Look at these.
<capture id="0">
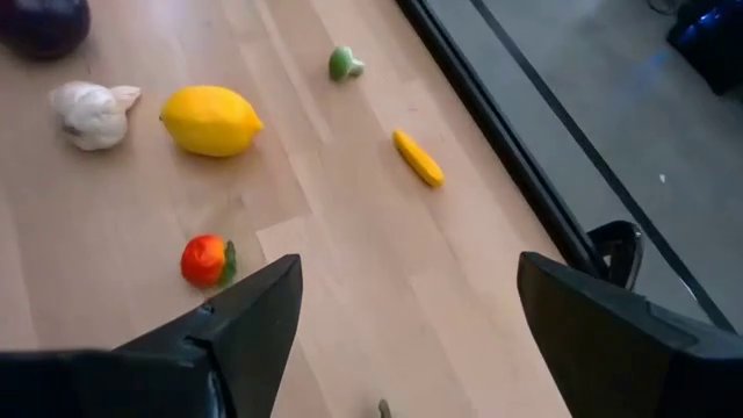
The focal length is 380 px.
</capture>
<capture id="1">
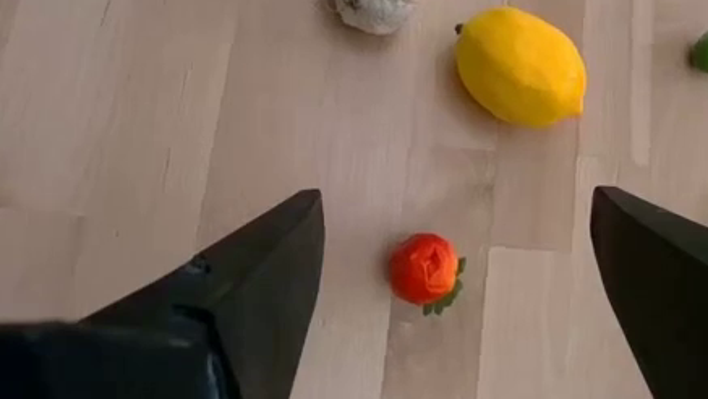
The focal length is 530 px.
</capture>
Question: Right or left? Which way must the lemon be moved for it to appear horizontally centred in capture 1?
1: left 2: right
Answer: 1

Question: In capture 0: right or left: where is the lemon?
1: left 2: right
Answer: 1

